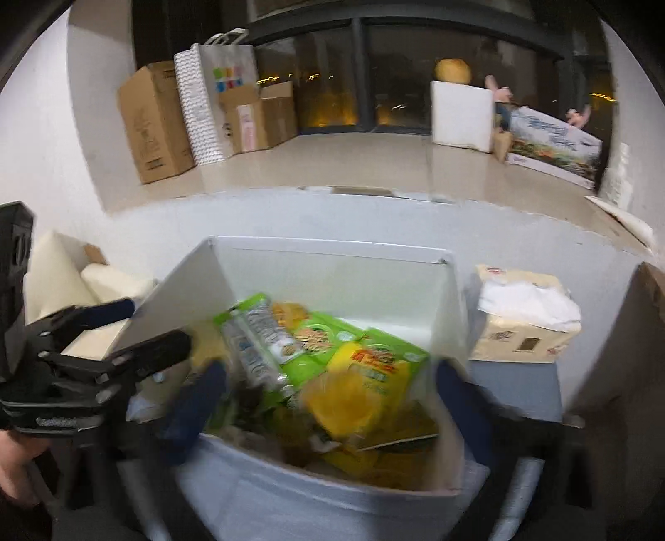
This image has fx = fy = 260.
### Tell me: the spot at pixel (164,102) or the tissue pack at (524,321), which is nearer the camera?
The tissue pack at (524,321).

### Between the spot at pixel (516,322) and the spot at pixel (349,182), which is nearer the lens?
The spot at pixel (516,322).

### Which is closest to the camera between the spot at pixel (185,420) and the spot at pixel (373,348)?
The spot at pixel (185,420).

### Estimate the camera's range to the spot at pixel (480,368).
Approximately 0.249 meters.

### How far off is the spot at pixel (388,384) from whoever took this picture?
Approximately 0.217 meters.

